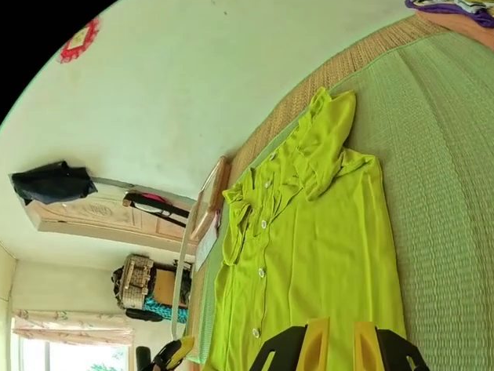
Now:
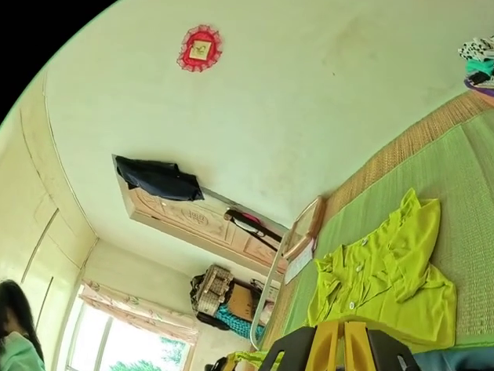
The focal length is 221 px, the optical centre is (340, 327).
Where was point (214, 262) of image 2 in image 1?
[130, 251]
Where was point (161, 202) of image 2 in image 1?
[61, 205]
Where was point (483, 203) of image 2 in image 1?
[433, 155]
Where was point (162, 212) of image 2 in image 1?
[66, 214]
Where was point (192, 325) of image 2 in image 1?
[124, 325]
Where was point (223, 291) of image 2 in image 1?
[145, 281]
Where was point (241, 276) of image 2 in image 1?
[161, 259]
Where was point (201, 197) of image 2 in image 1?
[95, 189]
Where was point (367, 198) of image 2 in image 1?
[270, 154]
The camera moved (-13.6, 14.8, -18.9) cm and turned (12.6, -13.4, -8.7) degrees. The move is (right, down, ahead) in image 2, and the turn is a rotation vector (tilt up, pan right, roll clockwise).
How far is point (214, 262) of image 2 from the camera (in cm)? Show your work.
In image 1: (130, 251)
Lens distortion: too large to triangulate
Depth by eye ≈ 285.5 cm
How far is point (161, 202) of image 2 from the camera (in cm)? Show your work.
In image 1: (61, 205)
Lens distortion: too large to triangulate
Depth by eye ≈ 179.3 cm
